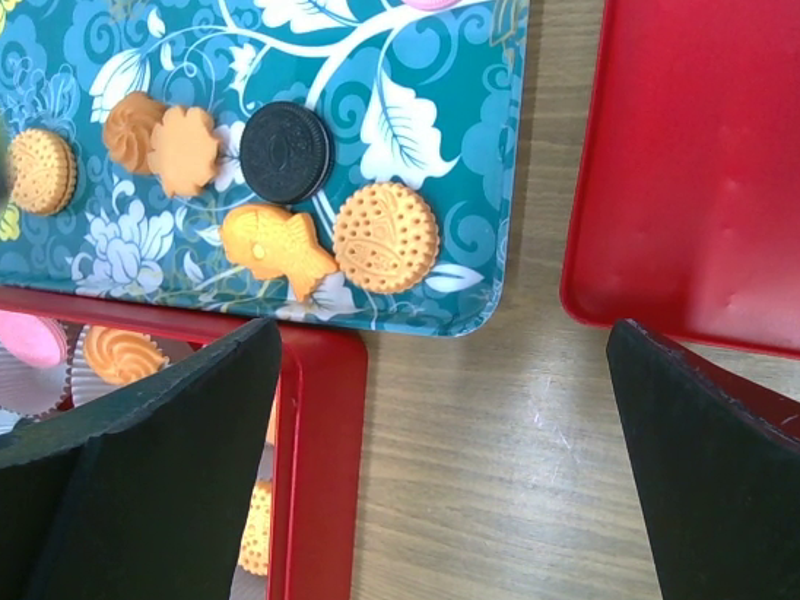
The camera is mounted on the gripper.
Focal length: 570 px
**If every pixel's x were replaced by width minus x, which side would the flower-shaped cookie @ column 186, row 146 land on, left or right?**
Right.

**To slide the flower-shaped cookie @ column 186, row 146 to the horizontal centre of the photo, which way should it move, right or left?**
Right.

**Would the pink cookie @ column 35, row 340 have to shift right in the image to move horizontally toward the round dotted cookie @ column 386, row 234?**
Yes.

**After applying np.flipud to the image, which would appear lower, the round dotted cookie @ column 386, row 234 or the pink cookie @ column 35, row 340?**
The round dotted cookie.

